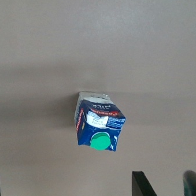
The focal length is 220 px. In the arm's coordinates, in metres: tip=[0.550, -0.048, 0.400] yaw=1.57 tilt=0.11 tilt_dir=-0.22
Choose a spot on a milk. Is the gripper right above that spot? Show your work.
Milk: at (98, 126)
Spot straight below the gripper: (78, 81)
Error right in the picture ≈ 0.036 m
Error up in the picture ≈ -0.039 m
Picture right, in the arm's axes = (cos(yaw), sin(yaw)) = (cos(1.57), sin(1.57)) = (0.001, 1.000)
Picture up, in the arm's axes = (-sin(yaw), cos(yaw)) = (-1.000, 0.001)
Move = error right × picture right + error up × picture up = 0.036 × (0.001, 1.000) + (-0.039) × (-1.000, 0.001) = (0.039, 0.036) m
New position = tip + move = (0.550, -0.048) + (0.039, 0.036) = (0.589, -0.012) m
Length of the move = √(0.039² + 0.036²) = 0.053 m
Lined up (within 0.02 m)? 0.053 ≥ 0.02, so no
